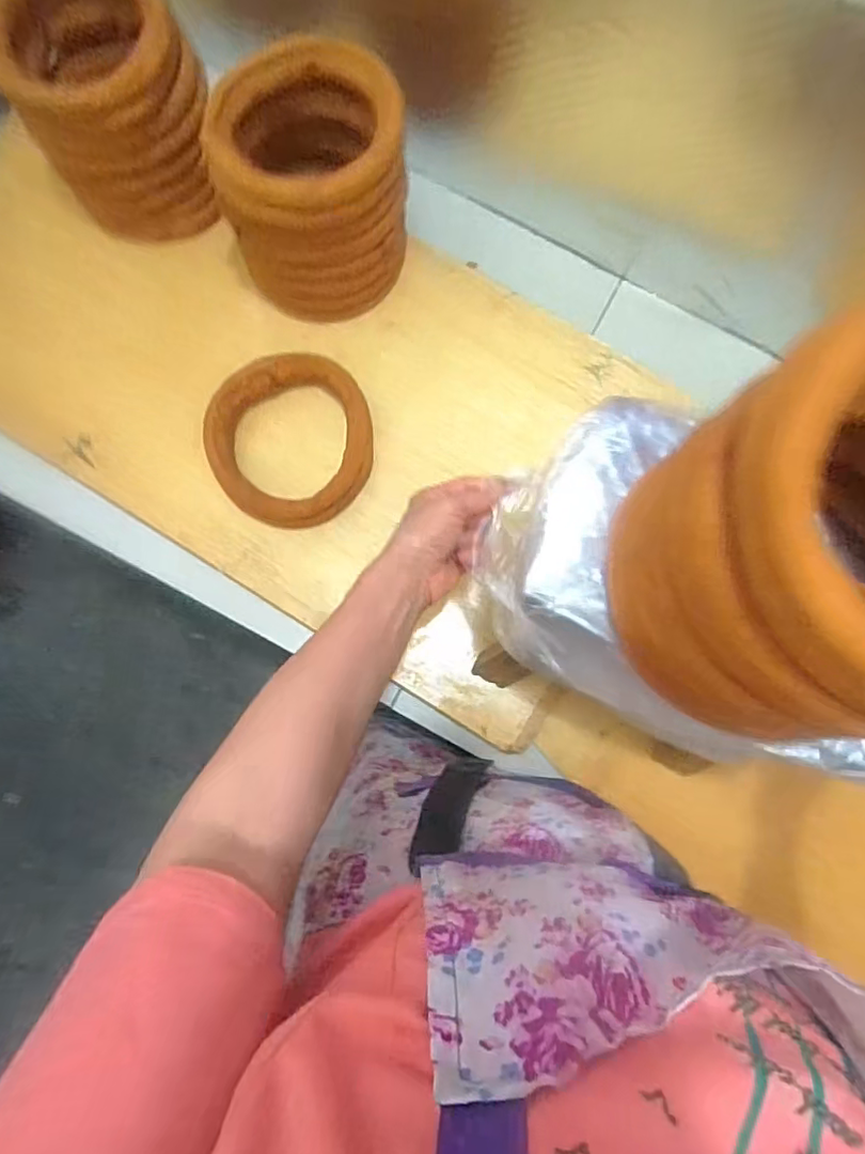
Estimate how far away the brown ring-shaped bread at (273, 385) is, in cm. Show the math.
Edges: (287, 353), (287, 529)
True size ~ 17.0 cm
Size in the image = 529 - 353 = 176 px
Focal length ~ 610 px
Depth = focal length * true size / size in the image = 610 * 17.0 / 176 = 58.9 cm
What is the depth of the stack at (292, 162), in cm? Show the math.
Edges: (305, 36), (305, 320)
True size ~ 26.0 cm
Size in the image = 320 - 36 = 284 px
Depth = focal length * true size / size in the image = 610 * 26.0 / 284 = 55.8 cm
